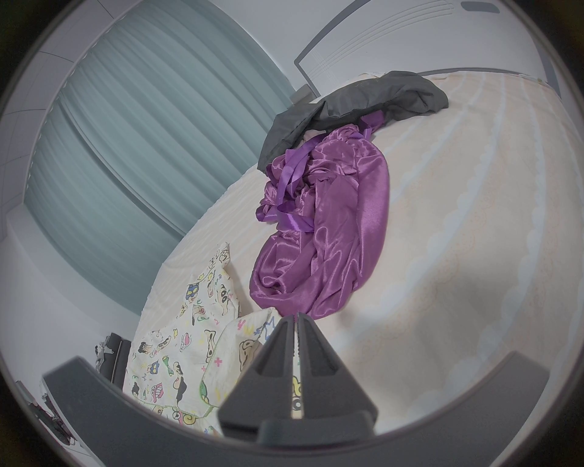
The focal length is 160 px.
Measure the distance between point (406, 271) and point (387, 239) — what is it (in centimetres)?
3.9

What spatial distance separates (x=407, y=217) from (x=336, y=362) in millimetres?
144

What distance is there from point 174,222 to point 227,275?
145.8cm

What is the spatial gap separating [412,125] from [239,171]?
134.7 centimetres

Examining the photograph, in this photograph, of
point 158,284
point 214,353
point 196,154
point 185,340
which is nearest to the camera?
point 214,353

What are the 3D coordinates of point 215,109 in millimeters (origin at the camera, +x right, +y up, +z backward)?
(-630, 1029, -1017)

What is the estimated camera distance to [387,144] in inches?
9.05

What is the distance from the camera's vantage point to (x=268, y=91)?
1141mm

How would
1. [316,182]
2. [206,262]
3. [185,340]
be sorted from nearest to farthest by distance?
[316,182] → [185,340] → [206,262]

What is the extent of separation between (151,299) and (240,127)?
4.640ft

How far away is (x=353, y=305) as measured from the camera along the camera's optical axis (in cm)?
12.0

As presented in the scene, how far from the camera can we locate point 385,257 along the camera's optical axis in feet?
0.41

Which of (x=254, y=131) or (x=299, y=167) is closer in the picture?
(x=299, y=167)

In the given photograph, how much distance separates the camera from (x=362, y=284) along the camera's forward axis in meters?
0.12

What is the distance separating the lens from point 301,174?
0.742 feet

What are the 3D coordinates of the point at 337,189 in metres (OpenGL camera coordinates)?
(0.055, 0.053, -0.180)

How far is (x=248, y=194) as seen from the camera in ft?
1.80

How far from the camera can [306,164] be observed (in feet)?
0.79

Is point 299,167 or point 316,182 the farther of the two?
point 299,167

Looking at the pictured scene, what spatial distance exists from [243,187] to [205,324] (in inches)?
24.35

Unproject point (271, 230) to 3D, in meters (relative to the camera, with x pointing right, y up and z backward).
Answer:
(-0.036, 0.004, -0.277)

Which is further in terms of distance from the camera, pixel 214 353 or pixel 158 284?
pixel 158 284

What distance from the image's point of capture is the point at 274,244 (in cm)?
18.5
